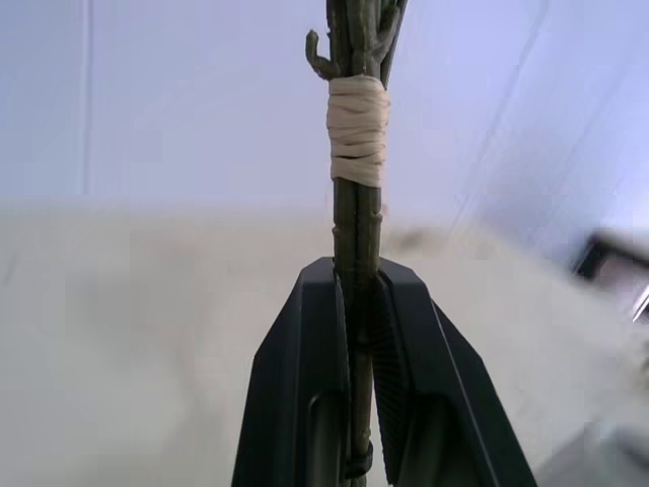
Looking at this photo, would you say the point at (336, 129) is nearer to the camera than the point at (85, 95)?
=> yes
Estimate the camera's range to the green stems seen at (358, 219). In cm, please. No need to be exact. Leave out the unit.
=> 8
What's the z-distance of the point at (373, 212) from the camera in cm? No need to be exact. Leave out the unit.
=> 8
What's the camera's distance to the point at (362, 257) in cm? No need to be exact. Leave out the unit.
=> 8
